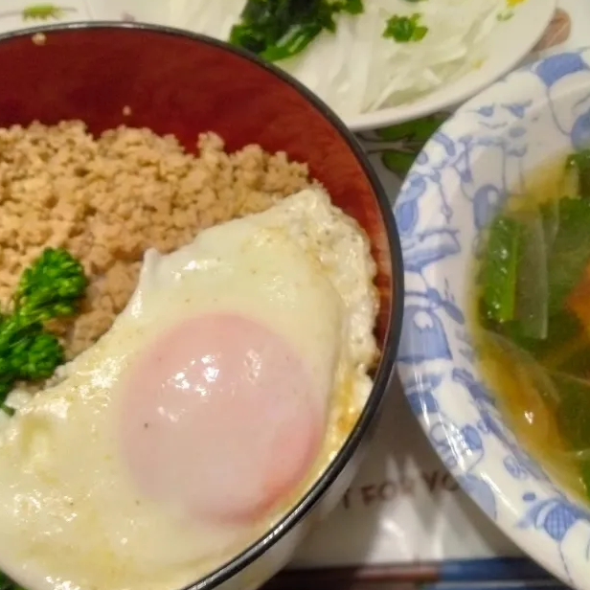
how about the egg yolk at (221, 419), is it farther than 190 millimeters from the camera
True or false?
true

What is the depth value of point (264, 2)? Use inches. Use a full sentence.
The estimated depth of point (264, 2) from the camera is 13.2 inches.

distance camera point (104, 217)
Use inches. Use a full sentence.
The camera is separated from point (104, 217) by 10.9 inches.

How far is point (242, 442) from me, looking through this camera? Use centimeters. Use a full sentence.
The estimated depth of point (242, 442) from the camera is 24.3 centimeters.

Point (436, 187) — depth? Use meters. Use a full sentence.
Along the camera's viewing axis, point (436, 187) is 0.280 meters out.

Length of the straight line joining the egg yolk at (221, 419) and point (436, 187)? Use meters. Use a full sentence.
A straight line from the egg yolk at (221, 419) to point (436, 187) would be 0.072 meters long.

